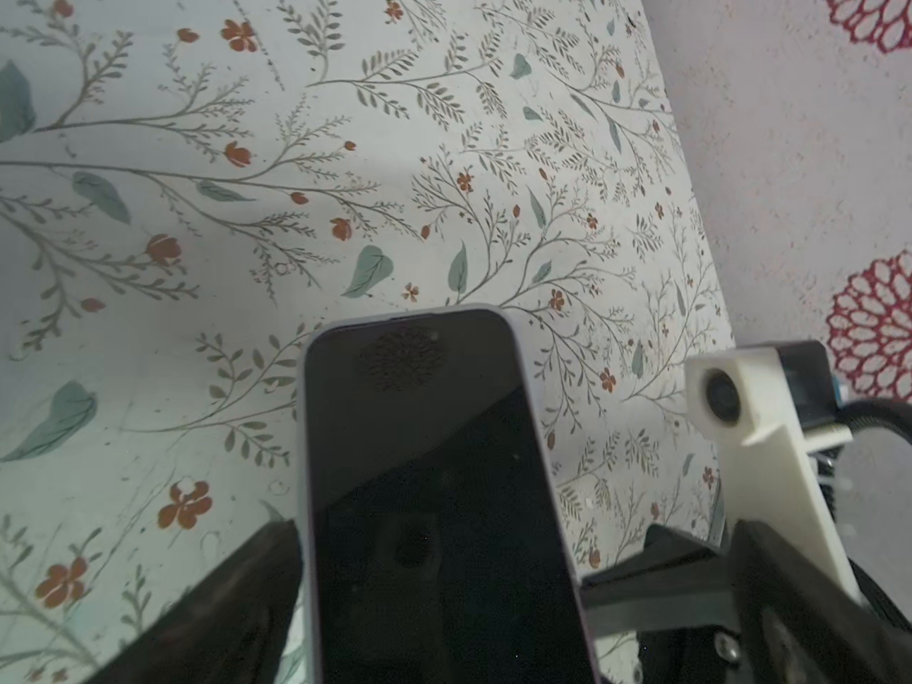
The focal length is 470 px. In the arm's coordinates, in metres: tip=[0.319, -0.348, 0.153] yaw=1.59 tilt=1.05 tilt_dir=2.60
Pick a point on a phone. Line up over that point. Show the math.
Phone: pixel (445, 588)
Spot straight below the gripper: (349, 525)
Gap right in the image ≈ 0.023 m
Gap up in the image ≈ -0.016 m
Image right, in the arm's axes = (cos(yaw), sin(yaw)) = (cos(1.59), sin(1.59)) = (-0.019, 1.000)
Image up, in the arm's axes = (-sin(yaw), cos(yaw)) = (-1.000, -0.019)
Move = gap right * image right + gap up * image up = 0.023 * (-0.019, 1.000) + (-0.016) * (-1.000, -0.019) = (0.016, 0.023) m
Goal = tip + move = (0.319, -0.348) + (0.016, 0.023) = (0.335, -0.325) m
Length of the move = sqrt(0.016^2 + 0.023^2) = 0.028 m
Already lined up (within 0.02 m)? 0.028 >= 0.02, so no
